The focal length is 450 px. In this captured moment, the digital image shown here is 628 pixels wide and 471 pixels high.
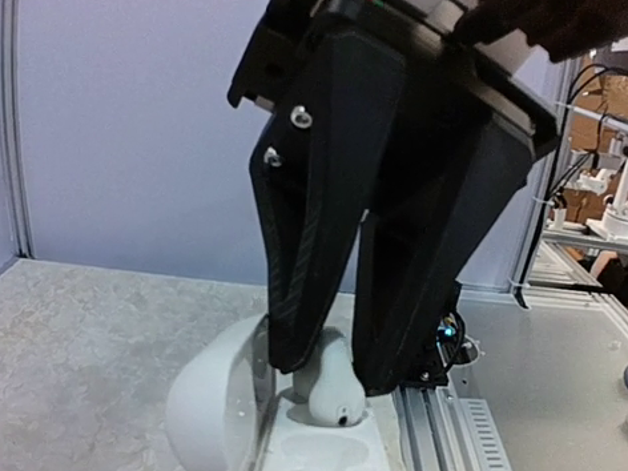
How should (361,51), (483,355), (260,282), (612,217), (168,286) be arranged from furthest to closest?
(612,217)
(260,282)
(168,286)
(483,355)
(361,51)

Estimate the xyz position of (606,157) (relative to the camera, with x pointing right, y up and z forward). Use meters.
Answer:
(0.590, 0.165, 0.781)

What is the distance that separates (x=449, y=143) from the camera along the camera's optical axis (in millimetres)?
125

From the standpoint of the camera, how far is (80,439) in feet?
1.373

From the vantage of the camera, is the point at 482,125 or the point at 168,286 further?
the point at 168,286

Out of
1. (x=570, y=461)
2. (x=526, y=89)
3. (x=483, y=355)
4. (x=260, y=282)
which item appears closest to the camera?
(x=526, y=89)

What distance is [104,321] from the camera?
25.02 inches

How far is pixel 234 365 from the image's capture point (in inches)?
2.95

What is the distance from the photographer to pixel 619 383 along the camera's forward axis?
0.586 meters

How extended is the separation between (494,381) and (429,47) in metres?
0.588

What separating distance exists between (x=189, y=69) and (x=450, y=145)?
688 mm

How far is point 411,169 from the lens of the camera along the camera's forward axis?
0.141 metres

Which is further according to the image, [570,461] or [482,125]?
[570,461]

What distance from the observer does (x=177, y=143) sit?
29.92 inches

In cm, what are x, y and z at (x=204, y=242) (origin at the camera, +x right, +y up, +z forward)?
(-20.4, -1.3, 82.5)

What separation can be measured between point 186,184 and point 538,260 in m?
0.831

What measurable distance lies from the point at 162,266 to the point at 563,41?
846 millimetres

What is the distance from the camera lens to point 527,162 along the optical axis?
0.115 m

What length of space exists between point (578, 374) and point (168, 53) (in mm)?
853

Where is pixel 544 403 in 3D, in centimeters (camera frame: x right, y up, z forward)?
(32.3, -23.1, 54.6)

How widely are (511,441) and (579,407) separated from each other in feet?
0.482

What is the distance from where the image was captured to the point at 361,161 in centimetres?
9.9

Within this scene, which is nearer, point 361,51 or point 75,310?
point 361,51
